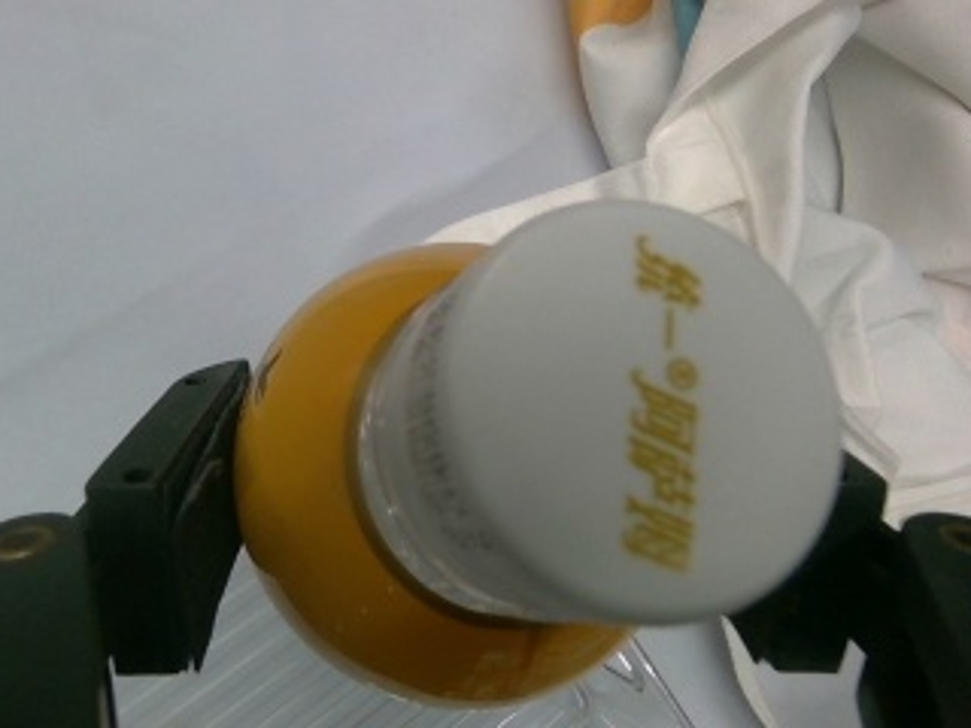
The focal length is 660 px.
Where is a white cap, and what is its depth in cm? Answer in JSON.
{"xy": [599, 423], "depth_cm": 4.7}
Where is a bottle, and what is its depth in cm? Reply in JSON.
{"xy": [538, 435], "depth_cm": 4.6}
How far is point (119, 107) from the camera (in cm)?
24.3
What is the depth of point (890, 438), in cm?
23.3
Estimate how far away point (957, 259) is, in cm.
25.5
